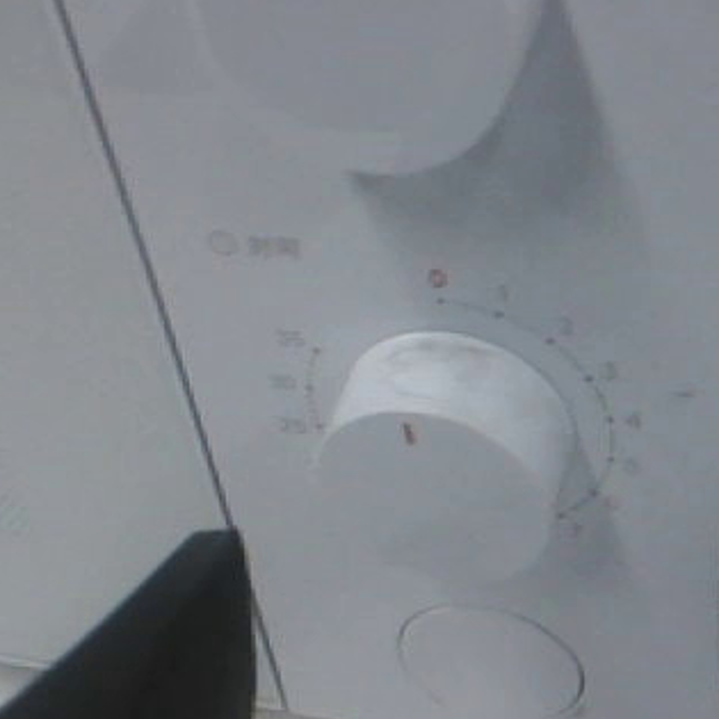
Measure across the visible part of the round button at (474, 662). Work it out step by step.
True size ≈ 3.5 cm
Edge pixels: (399, 650), (583, 681)
Size in pixels = √((583 − 399)² + (681 − 650)²) = 187 px
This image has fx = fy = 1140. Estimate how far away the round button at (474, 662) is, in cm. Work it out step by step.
Distance = focal length × true size ÷ size in pixels = 1140 × 3.5 ÷ 187 = 21.3 cm
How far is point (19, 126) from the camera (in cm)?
16.2
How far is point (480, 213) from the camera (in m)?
0.152
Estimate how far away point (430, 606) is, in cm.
20.7
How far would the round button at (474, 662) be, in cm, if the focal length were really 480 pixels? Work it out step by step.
Distance = focal length × true size ÷ size in pixels = 480 × 3.5 ÷ 187 = 9.0 cm
